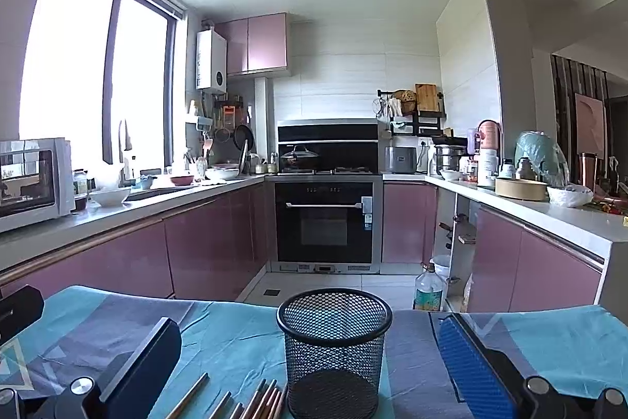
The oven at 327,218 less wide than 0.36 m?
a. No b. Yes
a
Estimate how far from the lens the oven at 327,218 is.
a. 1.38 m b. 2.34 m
b
